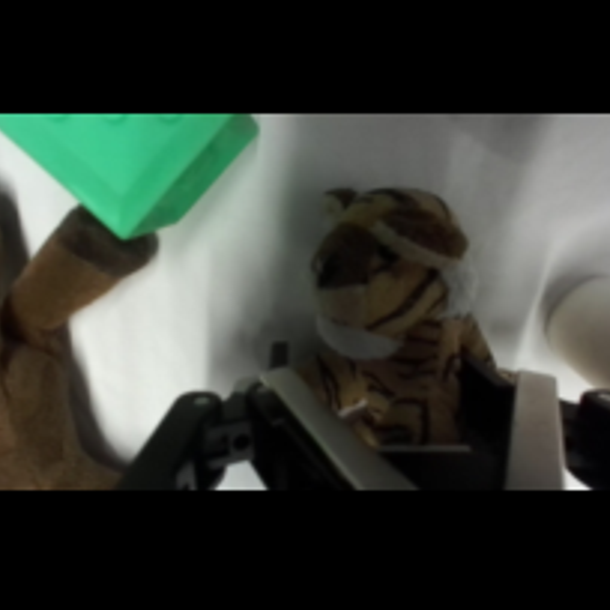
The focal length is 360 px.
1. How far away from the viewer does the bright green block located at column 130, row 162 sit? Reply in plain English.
Looks like 10.3cm.
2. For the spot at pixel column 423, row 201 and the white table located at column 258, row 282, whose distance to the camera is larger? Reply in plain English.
The white table located at column 258, row 282, by depth.
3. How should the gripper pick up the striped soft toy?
Close the jaws gently around its body, since it is soft and will squash.
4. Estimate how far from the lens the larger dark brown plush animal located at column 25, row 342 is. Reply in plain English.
It's about 14.7cm away.
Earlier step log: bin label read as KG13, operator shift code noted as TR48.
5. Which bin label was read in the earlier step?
KG13
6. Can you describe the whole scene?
A striped toy tiger lies on a white surface with the dark and silver jaws of a gripper in front of it. A bright green block is at the upper left, above part of a brown soft toy. A pale rounded object is partly visible at the right edge.
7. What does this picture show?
A gripper is positioned over a striped plush tiger on a white surface, with a green block, a brown plush toy and a pale rounded object nearby.
